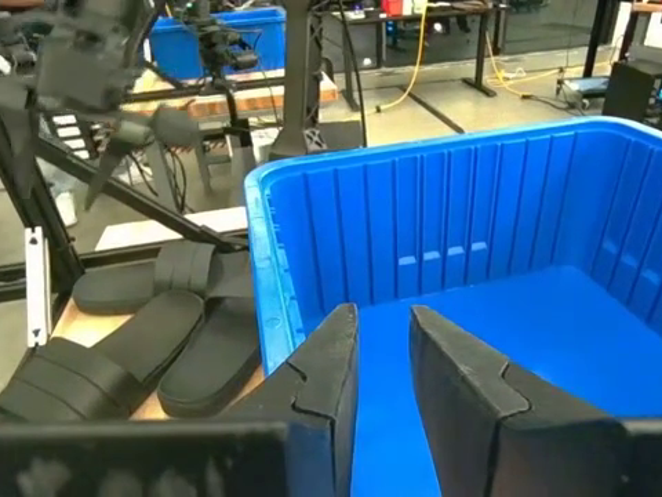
distance camera the spot at column 639, row 60
I need it in meters. Format: JSON
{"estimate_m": 3.07}
Using depth, how far is the spot at column 523, row 97 from the spot at column 145, row 256? I need it in meters. Format: JSON
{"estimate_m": 4.20}
Please tell me the depth of the spot at column 145, row 256 as seen from the camera. I need it in meters. Format: JSON
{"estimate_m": 0.71}
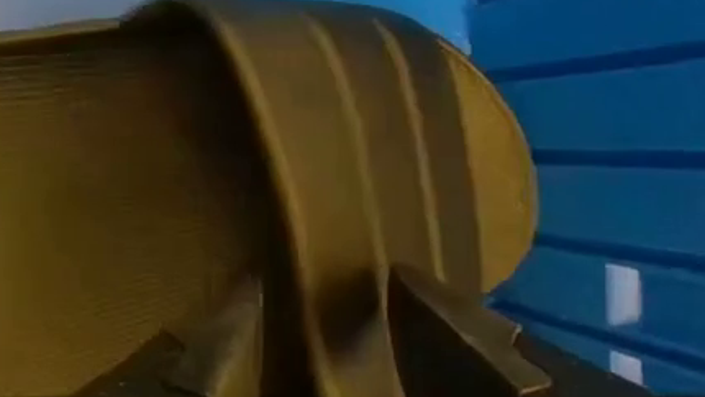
distance camera the spot at column 553, row 296
I need it in meters. Format: JSON
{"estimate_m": 0.22}
Using depth, how far is the spot at column 571, row 264 from the spot at column 115, row 297? I need it in meters. Format: JSON
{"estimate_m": 0.16}
Please tell me the depth of the spot at column 432, row 15 as seen from the camera. I need it in meters. Format: JSON
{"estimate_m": 0.22}
